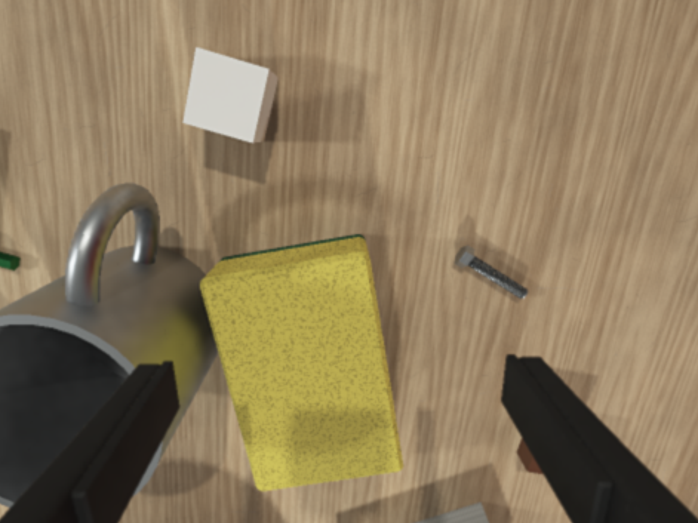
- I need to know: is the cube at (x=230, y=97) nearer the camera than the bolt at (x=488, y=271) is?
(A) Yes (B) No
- (A) Yes
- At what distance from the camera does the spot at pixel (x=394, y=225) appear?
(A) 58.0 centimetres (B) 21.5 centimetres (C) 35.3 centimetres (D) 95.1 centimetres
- (B) 21.5 centimetres
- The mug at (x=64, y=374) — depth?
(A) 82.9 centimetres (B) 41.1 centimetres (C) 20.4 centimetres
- (C) 20.4 centimetres
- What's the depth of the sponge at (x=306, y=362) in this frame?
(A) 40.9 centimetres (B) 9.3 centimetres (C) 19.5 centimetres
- (C) 19.5 centimetres
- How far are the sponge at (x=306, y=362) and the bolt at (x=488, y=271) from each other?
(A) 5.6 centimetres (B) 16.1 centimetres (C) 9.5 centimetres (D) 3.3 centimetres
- (C) 9.5 centimetres
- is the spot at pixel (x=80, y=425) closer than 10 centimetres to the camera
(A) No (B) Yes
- (A) No
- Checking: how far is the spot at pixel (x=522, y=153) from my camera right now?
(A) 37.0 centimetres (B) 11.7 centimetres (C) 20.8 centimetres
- (C) 20.8 centimetres
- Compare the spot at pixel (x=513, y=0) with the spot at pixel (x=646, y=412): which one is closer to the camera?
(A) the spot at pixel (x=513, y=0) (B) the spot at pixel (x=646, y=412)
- (A) the spot at pixel (x=513, y=0)
